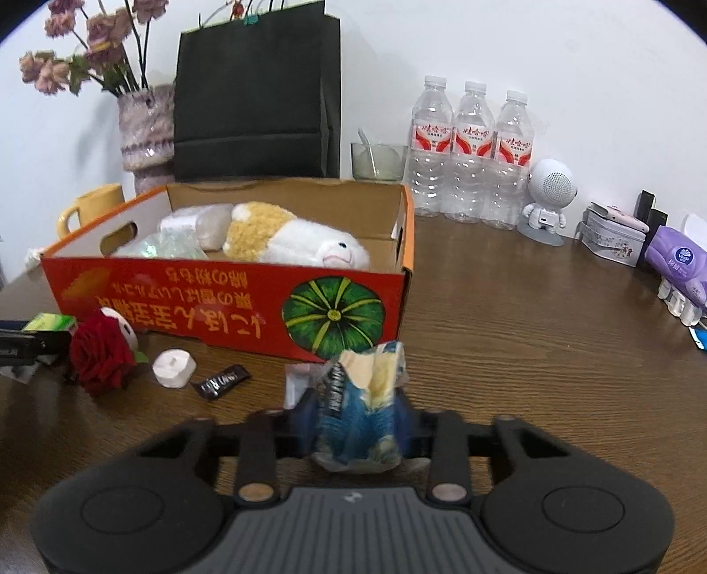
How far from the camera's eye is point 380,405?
4.55 inches

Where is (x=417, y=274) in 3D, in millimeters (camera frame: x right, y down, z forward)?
(62, -44, 322)

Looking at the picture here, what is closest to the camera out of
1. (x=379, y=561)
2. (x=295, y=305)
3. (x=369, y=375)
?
(x=379, y=561)

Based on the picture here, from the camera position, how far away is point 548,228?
0.450 metres

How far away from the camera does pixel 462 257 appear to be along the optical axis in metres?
0.365

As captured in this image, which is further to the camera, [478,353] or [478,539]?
[478,353]

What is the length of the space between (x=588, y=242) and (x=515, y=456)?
55.7cm

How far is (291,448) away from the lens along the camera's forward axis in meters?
0.089

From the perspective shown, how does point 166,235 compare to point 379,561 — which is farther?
point 166,235

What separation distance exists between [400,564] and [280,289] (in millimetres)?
157

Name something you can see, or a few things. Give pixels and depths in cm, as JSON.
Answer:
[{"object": "dark candy wrapper", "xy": [221, 382], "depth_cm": 18.4}, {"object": "small white candle", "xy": [173, 368], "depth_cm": 18.7}]

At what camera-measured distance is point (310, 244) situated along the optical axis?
9.50 inches

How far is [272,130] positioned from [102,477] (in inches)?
17.71

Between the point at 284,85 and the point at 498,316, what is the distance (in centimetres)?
38.5

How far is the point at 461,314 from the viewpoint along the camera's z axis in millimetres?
267

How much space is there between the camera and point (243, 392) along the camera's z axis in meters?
0.186

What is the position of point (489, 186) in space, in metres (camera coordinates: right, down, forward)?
(0.205, -0.201, 0.443)

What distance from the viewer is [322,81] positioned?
337 millimetres
